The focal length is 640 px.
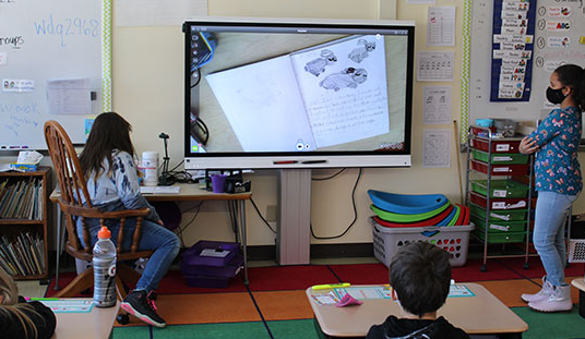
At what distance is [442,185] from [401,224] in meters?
0.63

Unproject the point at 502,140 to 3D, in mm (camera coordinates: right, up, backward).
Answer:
(1453, 204, -4397)

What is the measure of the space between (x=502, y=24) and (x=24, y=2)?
3356 mm

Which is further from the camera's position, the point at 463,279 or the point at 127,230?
the point at 463,279

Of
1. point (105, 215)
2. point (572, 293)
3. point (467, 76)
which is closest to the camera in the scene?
point (105, 215)

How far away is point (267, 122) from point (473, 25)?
1.73 m

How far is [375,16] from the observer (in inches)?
181

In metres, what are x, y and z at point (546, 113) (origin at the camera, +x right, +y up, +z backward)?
(1.95, 0.43, -4.90)

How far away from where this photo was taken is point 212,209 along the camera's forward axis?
180 inches

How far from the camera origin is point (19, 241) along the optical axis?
4.05 meters

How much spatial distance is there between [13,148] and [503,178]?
355 cm

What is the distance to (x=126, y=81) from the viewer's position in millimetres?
4343

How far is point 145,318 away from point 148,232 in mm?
465

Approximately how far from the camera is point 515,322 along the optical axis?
2072mm

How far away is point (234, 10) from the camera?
4.41 m

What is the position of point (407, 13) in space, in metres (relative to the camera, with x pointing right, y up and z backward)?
(0.84, 1.14, -4.64)

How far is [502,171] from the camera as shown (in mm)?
4450

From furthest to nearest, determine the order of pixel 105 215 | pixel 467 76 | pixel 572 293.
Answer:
pixel 467 76 → pixel 572 293 → pixel 105 215

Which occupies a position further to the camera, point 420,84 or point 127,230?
point 420,84

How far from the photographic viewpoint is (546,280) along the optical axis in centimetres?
379

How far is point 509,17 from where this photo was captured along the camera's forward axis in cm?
473

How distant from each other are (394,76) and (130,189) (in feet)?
6.79

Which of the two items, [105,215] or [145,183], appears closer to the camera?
[105,215]
